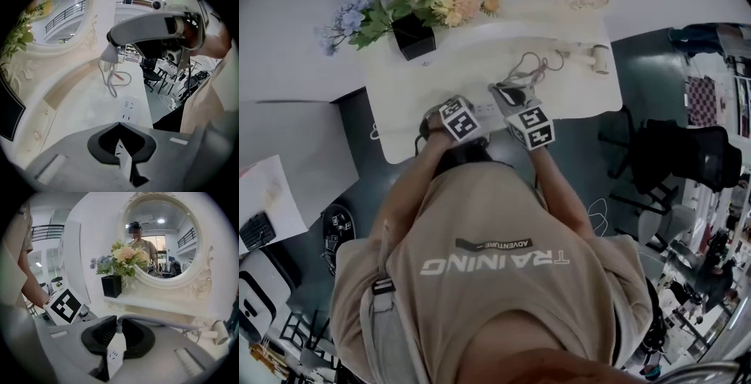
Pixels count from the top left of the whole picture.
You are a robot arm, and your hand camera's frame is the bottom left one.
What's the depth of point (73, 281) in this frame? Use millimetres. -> 694 millimetres
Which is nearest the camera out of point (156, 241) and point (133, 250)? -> point (133, 250)
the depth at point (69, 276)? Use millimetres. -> 633 millimetres
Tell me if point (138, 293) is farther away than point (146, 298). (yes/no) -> yes
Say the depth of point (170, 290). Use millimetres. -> 248 millimetres
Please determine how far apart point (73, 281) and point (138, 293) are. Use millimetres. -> 880 millimetres
